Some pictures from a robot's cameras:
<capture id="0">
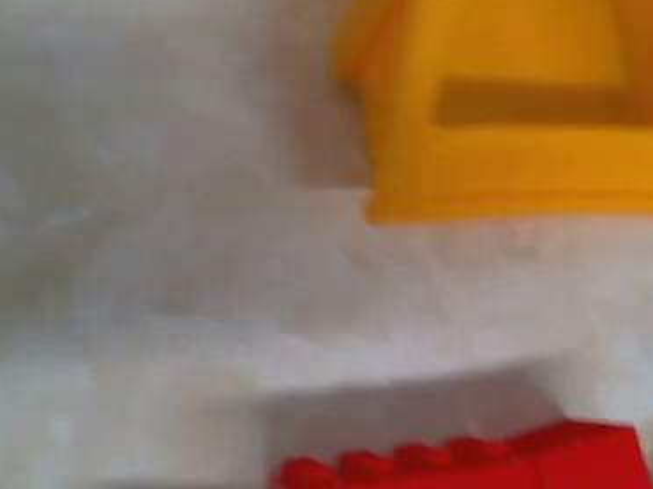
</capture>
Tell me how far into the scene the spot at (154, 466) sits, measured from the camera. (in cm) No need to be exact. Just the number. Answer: 18
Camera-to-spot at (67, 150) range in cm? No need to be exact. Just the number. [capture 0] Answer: 19
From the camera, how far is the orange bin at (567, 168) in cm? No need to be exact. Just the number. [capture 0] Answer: 19
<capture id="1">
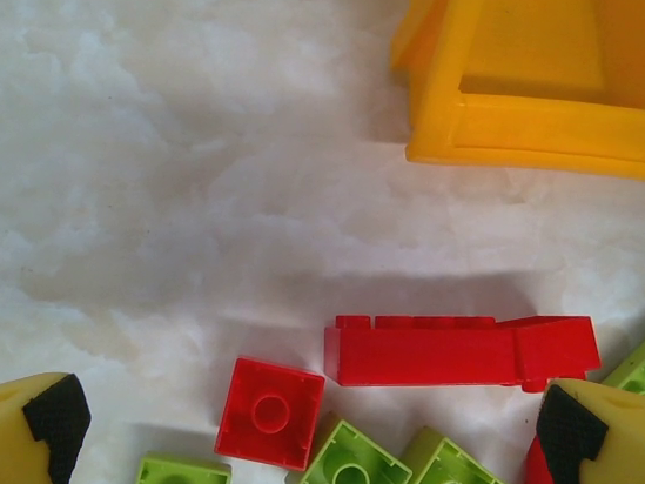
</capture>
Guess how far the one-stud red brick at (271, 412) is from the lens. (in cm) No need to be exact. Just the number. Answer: 16
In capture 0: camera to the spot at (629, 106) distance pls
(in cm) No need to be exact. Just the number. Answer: 24
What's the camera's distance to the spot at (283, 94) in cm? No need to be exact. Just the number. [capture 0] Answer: 21
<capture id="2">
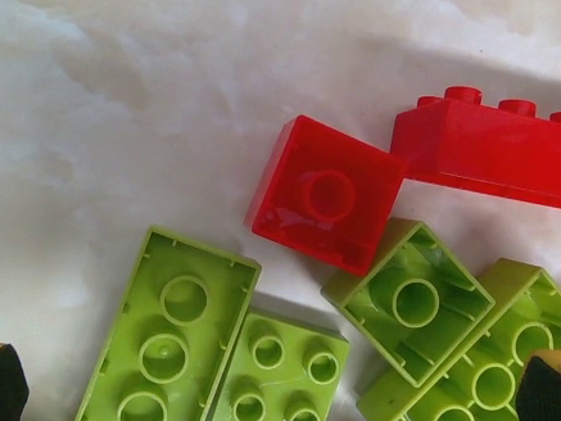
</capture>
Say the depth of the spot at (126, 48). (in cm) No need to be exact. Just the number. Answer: 14
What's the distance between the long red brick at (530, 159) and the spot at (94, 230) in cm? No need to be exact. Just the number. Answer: 12
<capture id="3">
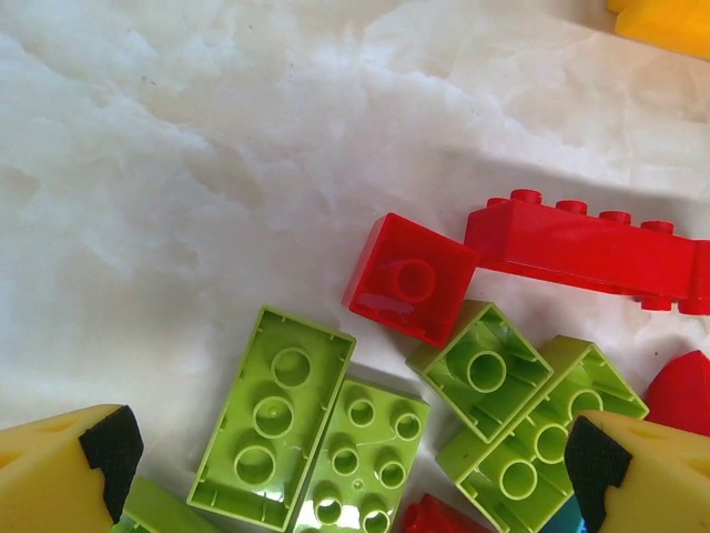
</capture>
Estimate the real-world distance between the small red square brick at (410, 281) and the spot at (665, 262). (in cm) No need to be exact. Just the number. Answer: 8
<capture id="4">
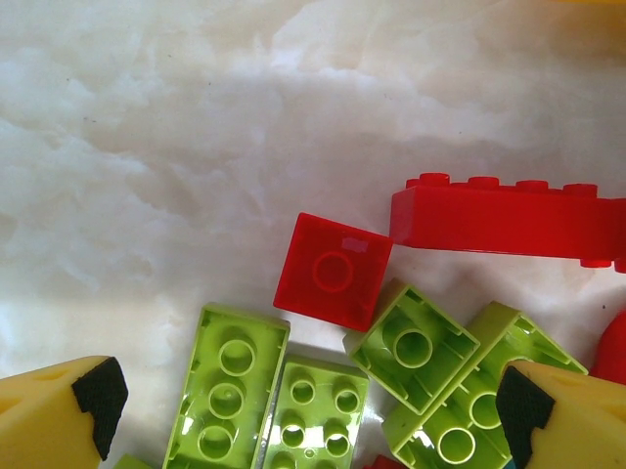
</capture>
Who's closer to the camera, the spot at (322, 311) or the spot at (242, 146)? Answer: spot at (322, 311)
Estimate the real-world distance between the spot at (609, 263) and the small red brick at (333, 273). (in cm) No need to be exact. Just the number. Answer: 10
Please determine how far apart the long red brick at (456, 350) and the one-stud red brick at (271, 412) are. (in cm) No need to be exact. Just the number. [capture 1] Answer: 7
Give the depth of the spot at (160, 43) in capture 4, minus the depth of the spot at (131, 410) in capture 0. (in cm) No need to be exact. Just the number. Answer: -4
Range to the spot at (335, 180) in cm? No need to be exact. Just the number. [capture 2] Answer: 13
